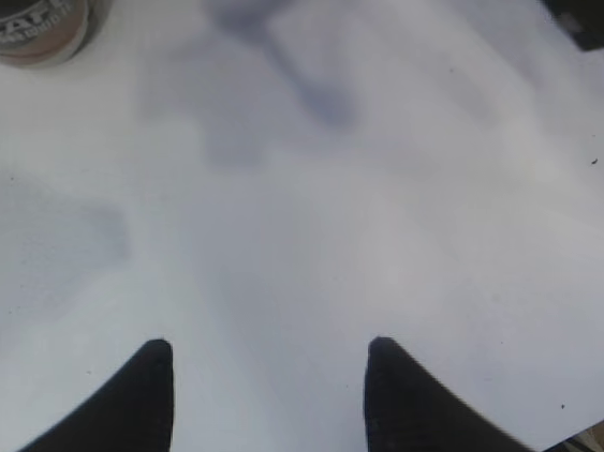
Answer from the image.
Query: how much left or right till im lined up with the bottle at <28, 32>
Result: 8.0 cm to the left, approximately.
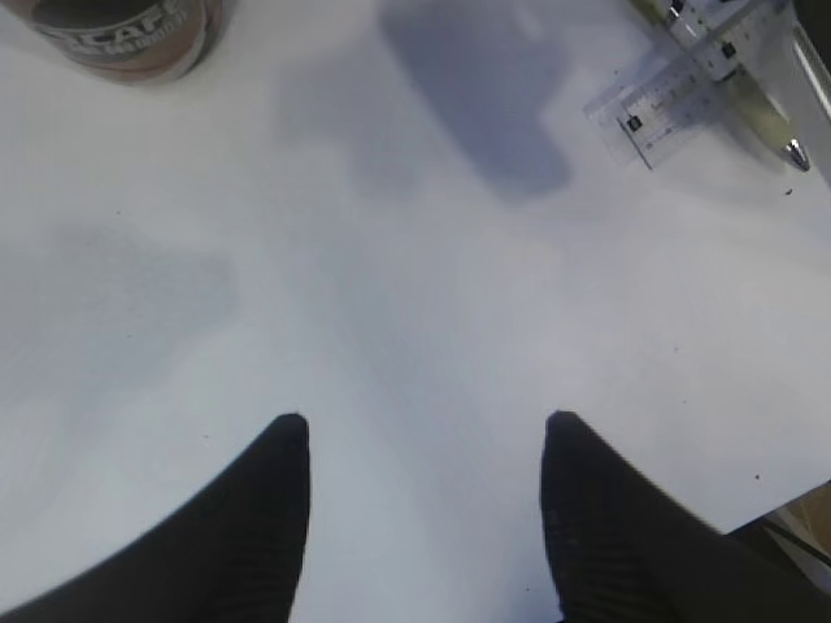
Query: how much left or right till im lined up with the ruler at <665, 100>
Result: 10.0 cm to the right, approximately.
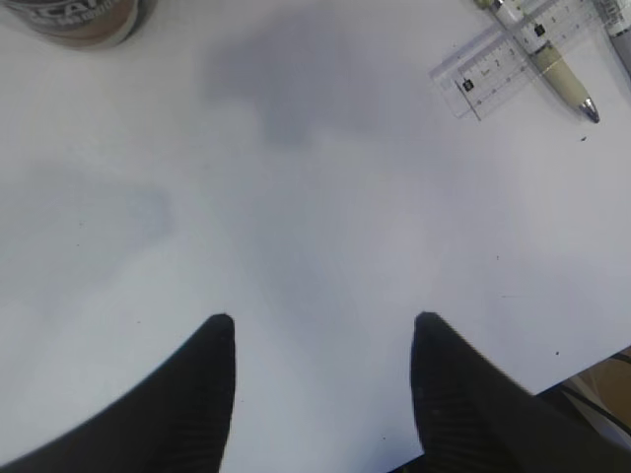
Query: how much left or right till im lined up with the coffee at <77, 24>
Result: 9.5 cm to the left, approximately.
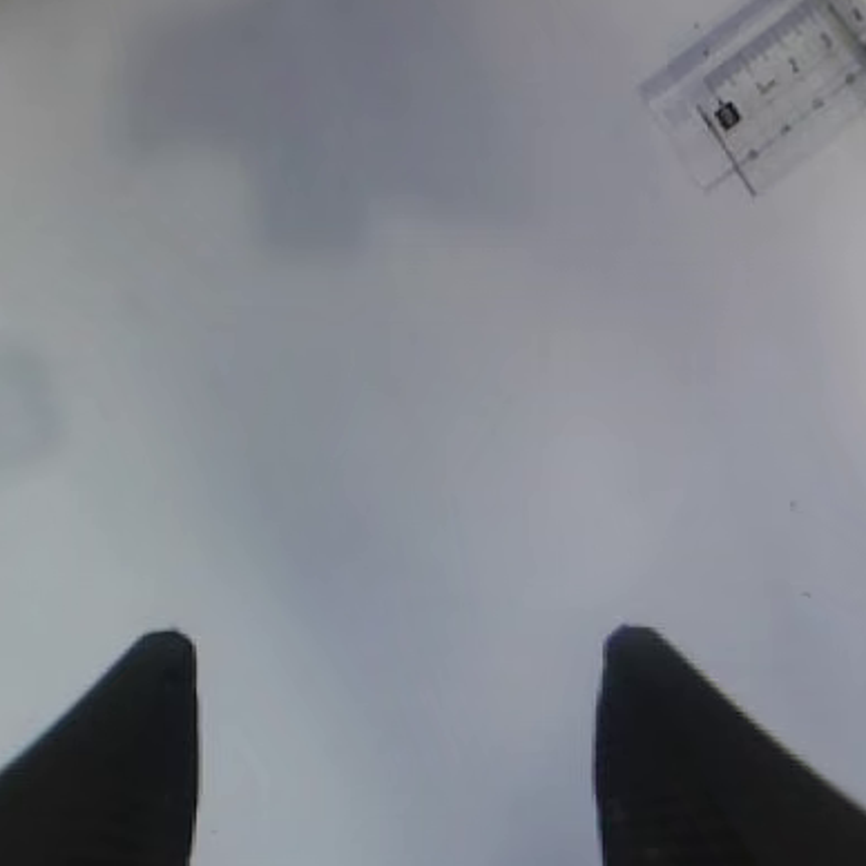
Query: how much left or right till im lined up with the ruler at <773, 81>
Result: 9.1 cm to the right, approximately.
